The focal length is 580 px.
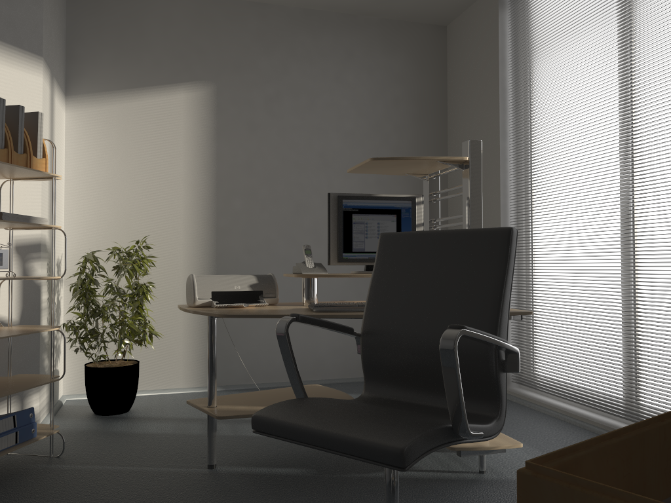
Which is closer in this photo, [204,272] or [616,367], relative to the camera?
[616,367]

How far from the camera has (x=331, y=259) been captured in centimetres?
300

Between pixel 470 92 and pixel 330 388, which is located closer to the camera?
pixel 330 388

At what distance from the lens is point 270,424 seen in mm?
1510

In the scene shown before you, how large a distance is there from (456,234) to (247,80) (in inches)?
123

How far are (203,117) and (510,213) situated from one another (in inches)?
93.9

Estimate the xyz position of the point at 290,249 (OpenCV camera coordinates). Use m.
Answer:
(-0.35, -0.02, 4.56)

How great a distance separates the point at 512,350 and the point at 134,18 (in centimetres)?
386

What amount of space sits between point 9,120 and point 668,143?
10.7 feet

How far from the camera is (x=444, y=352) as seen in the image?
4.44ft

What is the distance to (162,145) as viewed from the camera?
431 cm

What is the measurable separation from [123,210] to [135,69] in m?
1.05

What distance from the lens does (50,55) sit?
3589 mm

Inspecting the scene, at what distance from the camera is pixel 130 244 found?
4.22 meters

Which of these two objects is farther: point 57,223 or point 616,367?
point 57,223

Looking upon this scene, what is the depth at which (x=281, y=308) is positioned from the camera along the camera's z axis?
108 inches

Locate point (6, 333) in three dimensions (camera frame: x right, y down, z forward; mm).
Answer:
(-1478, 367, 2614)

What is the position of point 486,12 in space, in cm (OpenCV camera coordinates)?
(114, -180, 438)

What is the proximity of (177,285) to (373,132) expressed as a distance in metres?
1.98

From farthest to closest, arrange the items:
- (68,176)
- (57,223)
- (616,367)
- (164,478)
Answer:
(68,176)
(57,223)
(616,367)
(164,478)

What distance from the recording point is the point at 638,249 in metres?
3.20

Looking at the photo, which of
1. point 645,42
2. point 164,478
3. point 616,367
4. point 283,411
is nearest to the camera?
point 283,411

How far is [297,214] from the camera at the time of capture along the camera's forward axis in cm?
458
